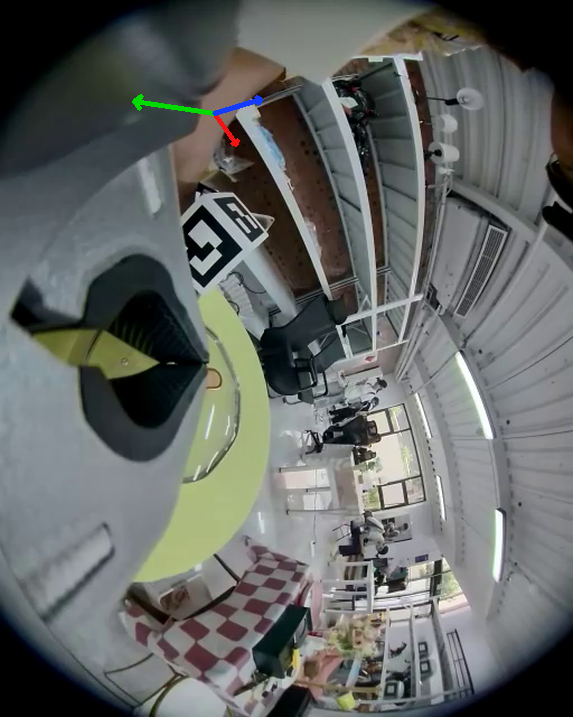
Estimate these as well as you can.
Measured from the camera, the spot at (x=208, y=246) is 119 mm away.
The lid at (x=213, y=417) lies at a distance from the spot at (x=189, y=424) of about 264 mm.
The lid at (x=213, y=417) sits 308 mm from the camera.
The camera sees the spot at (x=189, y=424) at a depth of 77 mm.
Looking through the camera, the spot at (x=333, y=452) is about 1821 mm away.
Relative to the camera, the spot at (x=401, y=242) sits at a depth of 1258 mm.
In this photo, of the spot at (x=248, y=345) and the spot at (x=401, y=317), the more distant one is the spot at (x=401, y=317).
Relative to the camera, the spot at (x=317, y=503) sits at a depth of 2246 mm.
